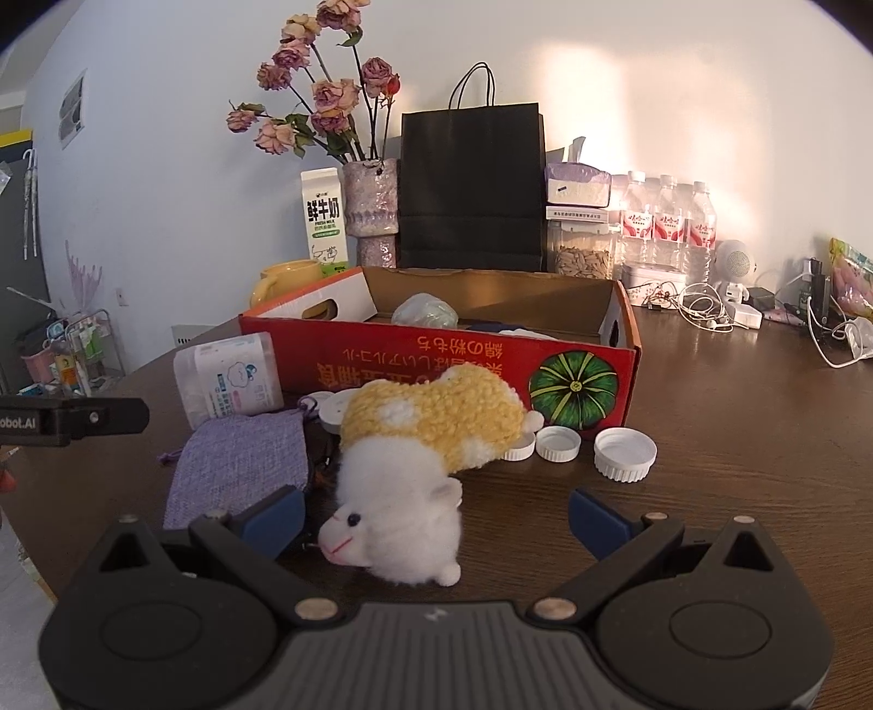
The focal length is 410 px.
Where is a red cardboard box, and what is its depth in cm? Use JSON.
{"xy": [577, 378], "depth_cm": 24.5}
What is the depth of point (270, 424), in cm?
25.0
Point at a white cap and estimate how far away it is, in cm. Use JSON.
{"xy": [559, 444], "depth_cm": 25.6}
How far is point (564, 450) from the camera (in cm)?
24.4
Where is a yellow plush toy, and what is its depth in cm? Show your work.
Pixel: (465, 415)
Edges: (341, 441), (523, 406)
Span in pixels = √((523 - 341)² + (441 - 406)²) = 185 px
Actual span ≈ 9.9 cm
Distance = focal length · actual span / span in pixels = 410 · 9.9 / 185 = 21.9 cm
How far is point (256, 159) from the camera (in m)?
0.825
